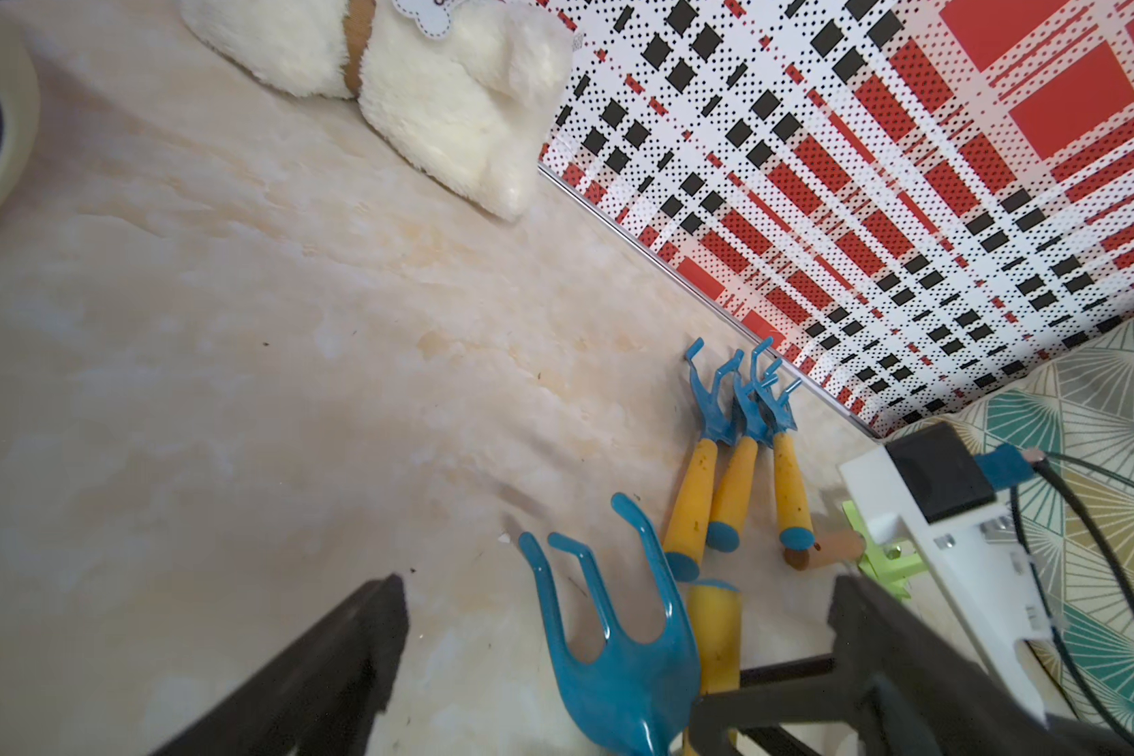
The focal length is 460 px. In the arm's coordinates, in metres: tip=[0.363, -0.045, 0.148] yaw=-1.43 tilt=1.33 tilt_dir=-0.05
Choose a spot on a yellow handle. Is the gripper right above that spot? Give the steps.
Yellow handle: at (728, 515)
Spot straight below the gripper: (391, 708)
Error right in the image: about 0.186 m
Error up in the image: about 0.116 m
Image right, in the arm's axes = (cos(yaw), sin(yaw)) = (cos(-1.43), sin(-1.43)) = (0.140, -0.990)
Image up, in the arm's axes = (-sin(yaw), cos(yaw)) = (0.990, 0.140)
Move = error right * image right + error up * image up = 0.186 * (0.140, -0.990) + 0.116 * (0.990, 0.140) = (0.141, -0.168) m
New position = tip + move = (0.363, -0.045) + (0.141, -0.168) = (0.504, -0.213) m
Length of the move = sqrt(0.141^2 + (-0.168)^2) = 0.219 m
Lined up (within 0.02 m)? 0.219 >= 0.02, so no
